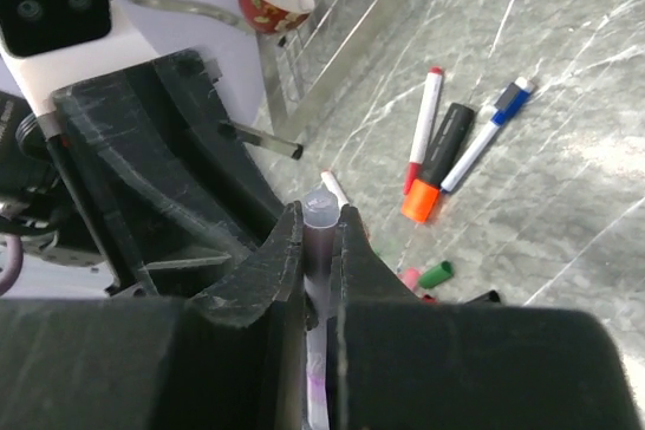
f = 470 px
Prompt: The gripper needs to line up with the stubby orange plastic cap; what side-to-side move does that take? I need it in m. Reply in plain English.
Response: 0.071 metres to the right or so.

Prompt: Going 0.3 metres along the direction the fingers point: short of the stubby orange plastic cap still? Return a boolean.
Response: False

